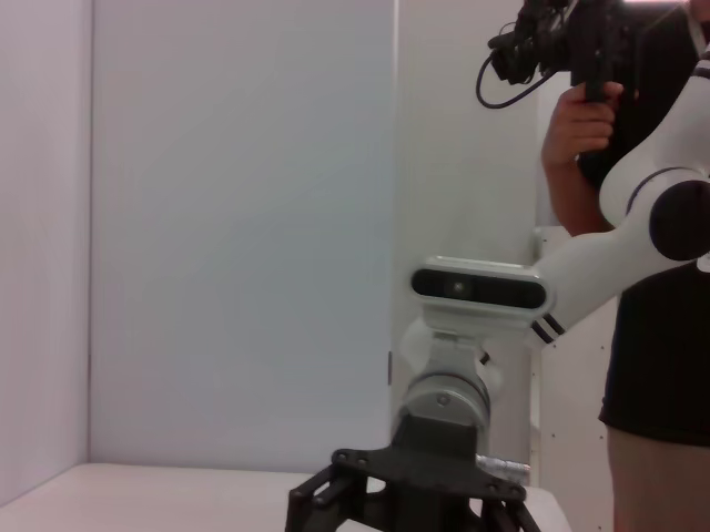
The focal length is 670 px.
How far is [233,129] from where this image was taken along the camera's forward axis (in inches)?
32.57

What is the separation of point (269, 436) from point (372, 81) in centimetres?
45.6

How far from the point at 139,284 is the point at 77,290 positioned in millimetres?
72

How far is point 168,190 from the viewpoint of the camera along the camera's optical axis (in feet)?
2.750

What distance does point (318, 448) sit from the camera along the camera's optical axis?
84.9 cm

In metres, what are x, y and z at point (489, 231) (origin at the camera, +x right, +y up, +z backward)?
(0.286, 0.076, -1.362)

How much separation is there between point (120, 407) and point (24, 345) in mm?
175

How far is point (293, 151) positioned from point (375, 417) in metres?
0.344

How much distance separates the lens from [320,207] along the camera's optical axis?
825 millimetres

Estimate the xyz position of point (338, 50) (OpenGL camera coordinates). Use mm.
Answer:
(-10, 262, -813)

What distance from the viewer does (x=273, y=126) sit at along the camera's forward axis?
0.823 m

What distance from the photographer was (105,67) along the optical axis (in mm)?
835

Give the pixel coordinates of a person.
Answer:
(663, 360)

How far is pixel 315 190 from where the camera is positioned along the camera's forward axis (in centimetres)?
82.4

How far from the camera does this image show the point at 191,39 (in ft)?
2.707
